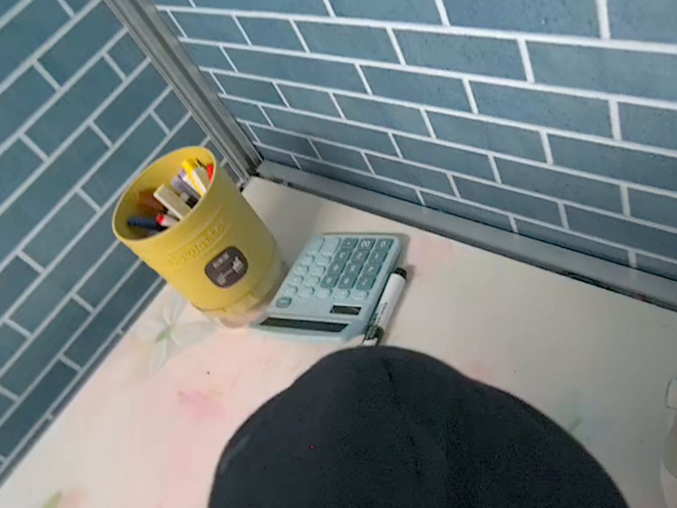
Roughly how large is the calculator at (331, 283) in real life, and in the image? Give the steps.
Actual size ≈ 12.5 cm
Edge pixels: (307, 337), (355, 233)
Size in pixels = √((355 − 307)² + (337 − 233)²) = 115 px
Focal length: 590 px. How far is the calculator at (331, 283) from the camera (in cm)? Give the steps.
Distance = focal length × actual size / size in pixels = 590 × 12.5 / 115 = 64.1 cm
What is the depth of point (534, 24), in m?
0.40
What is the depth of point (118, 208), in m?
0.60
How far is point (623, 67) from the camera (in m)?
0.39
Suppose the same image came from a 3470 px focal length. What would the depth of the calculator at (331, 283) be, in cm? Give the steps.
Distance = focal length × actual size / size in pixels = 3470 × 12.5 / 115 = 377.2 cm
